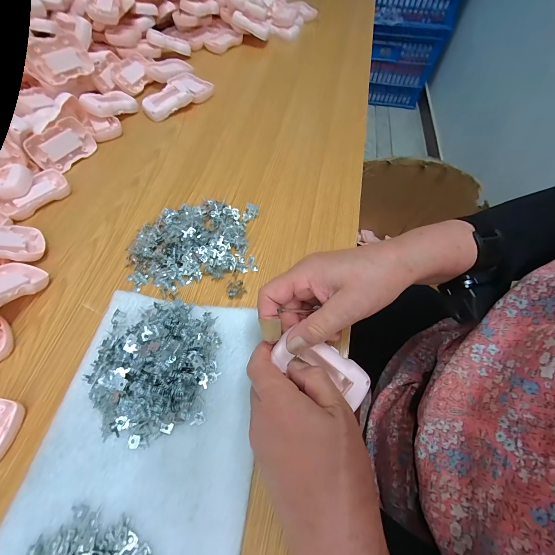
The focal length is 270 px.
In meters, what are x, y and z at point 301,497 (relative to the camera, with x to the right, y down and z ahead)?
(0.014, 0.132, 0.162)

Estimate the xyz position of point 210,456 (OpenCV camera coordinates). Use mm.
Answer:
(-59, 156, 238)

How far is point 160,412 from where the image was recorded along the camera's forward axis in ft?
0.783

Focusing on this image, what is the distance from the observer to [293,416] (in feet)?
0.588

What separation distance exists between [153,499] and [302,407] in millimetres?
158

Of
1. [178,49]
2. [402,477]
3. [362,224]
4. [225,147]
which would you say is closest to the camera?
[402,477]

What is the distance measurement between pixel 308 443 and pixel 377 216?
45.04 inches

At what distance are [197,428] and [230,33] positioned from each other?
2.677 feet

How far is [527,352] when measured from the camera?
210 mm

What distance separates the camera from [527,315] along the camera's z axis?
0.222 metres

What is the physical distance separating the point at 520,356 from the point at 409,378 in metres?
0.133

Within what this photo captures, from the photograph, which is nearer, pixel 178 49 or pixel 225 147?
pixel 225 147

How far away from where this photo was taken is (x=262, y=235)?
37.0 centimetres

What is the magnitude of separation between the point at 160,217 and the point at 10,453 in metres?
0.282

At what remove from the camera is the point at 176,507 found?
0.221 m

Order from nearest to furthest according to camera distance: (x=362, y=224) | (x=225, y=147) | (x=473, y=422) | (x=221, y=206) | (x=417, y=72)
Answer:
(x=473, y=422), (x=221, y=206), (x=225, y=147), (x=362, y=224), (x=417, y=72)

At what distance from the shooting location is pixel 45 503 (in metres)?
0.222

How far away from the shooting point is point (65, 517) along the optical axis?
0.714 feet

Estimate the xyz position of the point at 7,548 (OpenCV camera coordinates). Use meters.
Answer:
(-0.209, 0.209, 0.210)

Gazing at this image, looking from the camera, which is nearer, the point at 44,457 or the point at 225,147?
the point at 44,457

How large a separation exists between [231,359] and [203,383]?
0.034 m

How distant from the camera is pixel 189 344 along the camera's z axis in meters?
0.267
